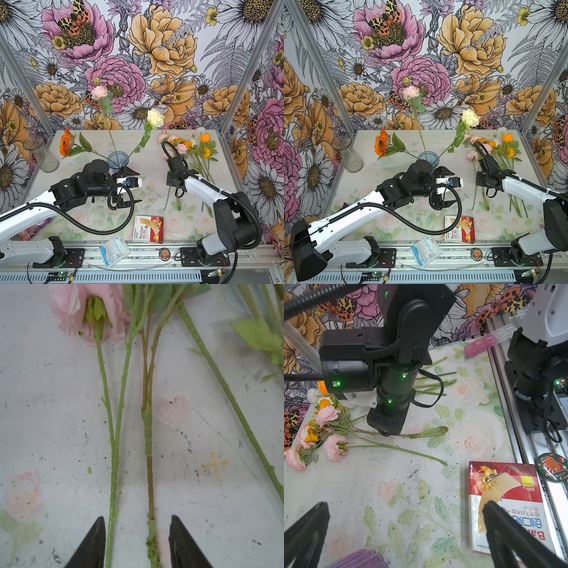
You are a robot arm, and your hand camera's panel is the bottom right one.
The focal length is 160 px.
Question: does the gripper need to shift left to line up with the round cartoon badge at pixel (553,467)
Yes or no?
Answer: no

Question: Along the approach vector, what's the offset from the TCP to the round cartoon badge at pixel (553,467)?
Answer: 15.7 cm

